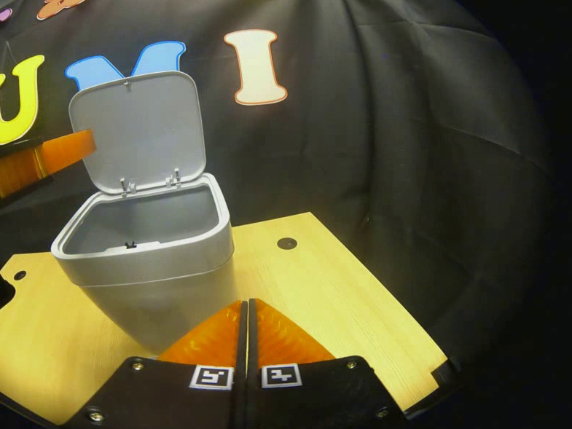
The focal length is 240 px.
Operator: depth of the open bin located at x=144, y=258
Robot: 6.8 in
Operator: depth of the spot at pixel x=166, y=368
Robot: 2.3 in
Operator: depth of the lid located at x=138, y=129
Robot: 10.1 in
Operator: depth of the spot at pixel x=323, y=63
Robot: 23.8 in
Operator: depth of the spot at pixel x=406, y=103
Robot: 22.6 in
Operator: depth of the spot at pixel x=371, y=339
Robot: 13.8 in
